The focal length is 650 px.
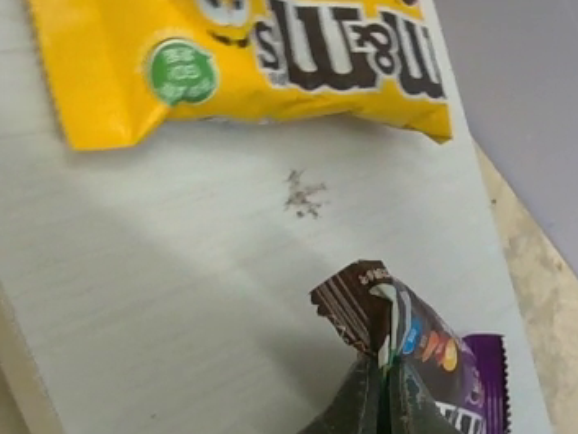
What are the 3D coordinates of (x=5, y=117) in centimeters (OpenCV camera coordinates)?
(-5.6, -2.0, 14.3)

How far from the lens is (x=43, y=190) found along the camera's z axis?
14.4 centimetres

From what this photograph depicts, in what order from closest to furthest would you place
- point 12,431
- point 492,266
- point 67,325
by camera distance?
1. point 67,325
2. point 12,431
3. point 492,266

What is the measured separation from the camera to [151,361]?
0.151 meters

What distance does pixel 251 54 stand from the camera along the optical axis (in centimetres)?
16.4

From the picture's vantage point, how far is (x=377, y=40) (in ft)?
0.633

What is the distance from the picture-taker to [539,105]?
370 mm

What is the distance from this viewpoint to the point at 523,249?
16.57 inches

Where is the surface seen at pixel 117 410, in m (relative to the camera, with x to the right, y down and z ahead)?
(-0.037, 0.042, 0.143)

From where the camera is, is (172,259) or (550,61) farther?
(550,61)

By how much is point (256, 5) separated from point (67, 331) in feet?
0.293

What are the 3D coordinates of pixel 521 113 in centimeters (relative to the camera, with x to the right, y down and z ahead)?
(13.9, -6.2, 37.9)

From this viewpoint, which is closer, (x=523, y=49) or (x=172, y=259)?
(x=172, y=259)

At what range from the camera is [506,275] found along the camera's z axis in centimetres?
27.0

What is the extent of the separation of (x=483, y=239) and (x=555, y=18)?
0.458 ft

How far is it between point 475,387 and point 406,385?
0.052m

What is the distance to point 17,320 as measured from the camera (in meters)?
0.135

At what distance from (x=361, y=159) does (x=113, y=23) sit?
0.307ft

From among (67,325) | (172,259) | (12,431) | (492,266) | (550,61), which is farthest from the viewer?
(550,61)

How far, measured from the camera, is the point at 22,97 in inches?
5.74
